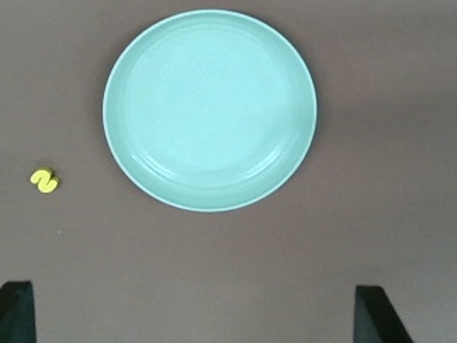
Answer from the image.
How far is the pale green plate from me, looking through this camera? No need to be exact.
=> about 52 cm
How wide must the gripper open to fit around the pale green plate? No need to be exact.
=> about 20 cm
